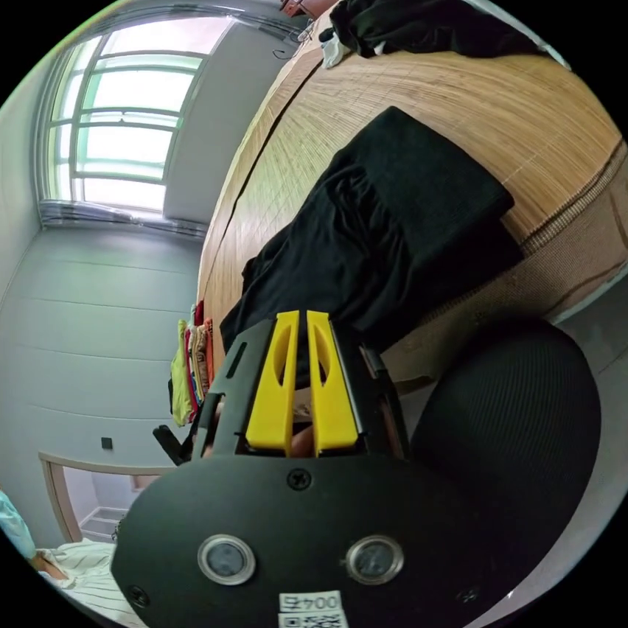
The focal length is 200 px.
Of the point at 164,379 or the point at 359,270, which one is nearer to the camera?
the point at 359,270

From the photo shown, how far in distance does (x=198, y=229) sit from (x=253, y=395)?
9.795 ft

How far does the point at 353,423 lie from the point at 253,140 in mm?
1231

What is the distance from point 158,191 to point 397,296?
10.336 feet

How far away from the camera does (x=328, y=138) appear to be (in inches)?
10.28

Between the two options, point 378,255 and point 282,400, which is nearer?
point 282,400

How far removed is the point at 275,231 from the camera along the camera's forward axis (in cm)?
37.7

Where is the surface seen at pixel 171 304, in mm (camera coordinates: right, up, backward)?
(-1630, 121, -2010)

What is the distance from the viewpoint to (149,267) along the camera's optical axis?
2.016 m

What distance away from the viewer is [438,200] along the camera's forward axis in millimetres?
99

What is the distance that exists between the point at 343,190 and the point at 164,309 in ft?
8.036

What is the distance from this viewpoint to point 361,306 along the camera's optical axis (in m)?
0.165

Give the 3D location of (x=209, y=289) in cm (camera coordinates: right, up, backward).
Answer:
(-58.2, 14.3, -105.6)

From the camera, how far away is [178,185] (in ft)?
5.999

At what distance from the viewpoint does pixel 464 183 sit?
82mm

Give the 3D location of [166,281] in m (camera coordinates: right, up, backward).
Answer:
(-1.783, 0.417, -2.084)

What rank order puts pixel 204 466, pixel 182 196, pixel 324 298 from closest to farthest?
1. pixel 204 466
2. pixel 324 298
3. pixel 182 196

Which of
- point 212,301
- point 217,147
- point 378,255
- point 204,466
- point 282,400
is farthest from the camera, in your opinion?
point 217,147

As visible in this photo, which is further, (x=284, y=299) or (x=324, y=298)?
(x=284, y=299)

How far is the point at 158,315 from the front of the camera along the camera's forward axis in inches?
73.37

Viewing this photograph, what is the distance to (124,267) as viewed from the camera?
70.73 inches

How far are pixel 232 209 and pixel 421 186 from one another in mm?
895

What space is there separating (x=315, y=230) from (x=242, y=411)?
0.200 meters
